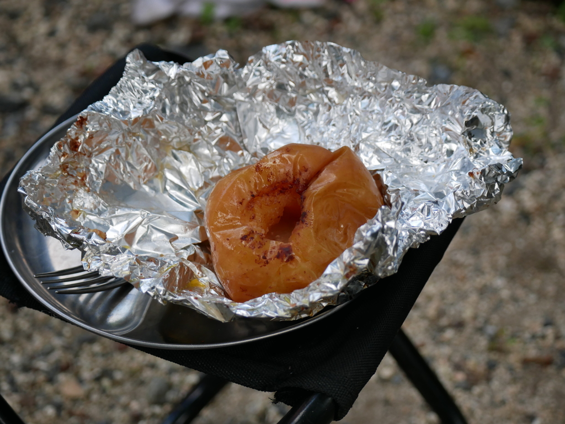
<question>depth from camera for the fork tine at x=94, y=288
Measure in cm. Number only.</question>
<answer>35</answer>
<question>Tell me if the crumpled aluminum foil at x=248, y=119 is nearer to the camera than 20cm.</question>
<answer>No</answer>
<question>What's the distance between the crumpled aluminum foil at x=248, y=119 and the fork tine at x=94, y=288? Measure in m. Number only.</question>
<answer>0.13</answer>
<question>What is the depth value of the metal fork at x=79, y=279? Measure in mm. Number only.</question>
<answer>360</answer>
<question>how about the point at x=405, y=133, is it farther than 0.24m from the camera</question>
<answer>Yes</answer>
